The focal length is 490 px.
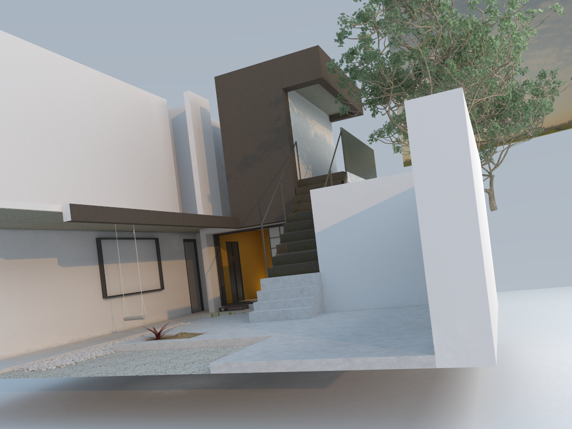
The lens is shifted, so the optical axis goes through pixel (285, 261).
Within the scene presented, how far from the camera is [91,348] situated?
27.8ft

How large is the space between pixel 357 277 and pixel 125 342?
13.3ft

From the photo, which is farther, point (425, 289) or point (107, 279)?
point (107, 279)

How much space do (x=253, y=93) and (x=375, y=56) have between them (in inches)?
145

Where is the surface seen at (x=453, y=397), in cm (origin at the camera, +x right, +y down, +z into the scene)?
(187, 152, 549)

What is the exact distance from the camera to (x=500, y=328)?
31.0 ft

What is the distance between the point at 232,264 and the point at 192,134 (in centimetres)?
368

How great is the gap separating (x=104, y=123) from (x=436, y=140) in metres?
8.88

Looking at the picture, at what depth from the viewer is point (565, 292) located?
13680 mm

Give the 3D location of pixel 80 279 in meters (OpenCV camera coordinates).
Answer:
(-4.13, 0.37, 9.89)

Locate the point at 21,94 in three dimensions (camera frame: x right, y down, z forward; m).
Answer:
(-4.89, -3.09, 9.12)

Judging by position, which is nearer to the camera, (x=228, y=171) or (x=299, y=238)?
(x=299, y=238)

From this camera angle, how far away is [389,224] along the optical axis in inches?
332

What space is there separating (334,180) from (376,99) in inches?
77.8

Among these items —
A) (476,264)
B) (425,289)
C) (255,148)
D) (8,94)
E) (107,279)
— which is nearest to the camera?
(476,264)

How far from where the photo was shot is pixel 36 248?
904 cm

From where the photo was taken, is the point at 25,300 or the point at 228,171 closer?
the point at 25,300

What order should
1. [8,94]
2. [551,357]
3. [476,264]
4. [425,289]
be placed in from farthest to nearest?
[8,94], [425,289], [551,357], [476,264]

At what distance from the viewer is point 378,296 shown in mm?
8571

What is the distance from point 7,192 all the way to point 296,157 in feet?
20.2

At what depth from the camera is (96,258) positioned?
1035 cm

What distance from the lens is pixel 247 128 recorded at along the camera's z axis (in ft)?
38.8

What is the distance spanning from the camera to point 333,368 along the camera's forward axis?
4696 millimetres
